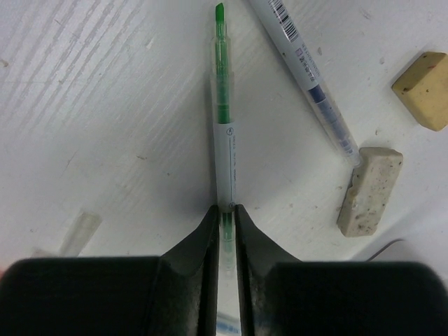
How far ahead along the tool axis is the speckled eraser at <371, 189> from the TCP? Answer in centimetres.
0.6 cm forward.
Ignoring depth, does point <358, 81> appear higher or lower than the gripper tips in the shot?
In the shot, point <358, 81> appears higher than the gripper tips.
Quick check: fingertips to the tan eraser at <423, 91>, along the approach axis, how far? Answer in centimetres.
Looks like 2.6 cm.
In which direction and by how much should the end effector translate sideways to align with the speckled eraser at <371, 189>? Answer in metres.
It comes to 0.078 m right.
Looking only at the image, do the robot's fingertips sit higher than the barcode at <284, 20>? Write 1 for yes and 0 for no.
0.
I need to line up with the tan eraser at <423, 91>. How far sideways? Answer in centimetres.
For the tan eraser at <423, 91>: 9.0 cm right.
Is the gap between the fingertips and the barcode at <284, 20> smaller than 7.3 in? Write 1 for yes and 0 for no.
1
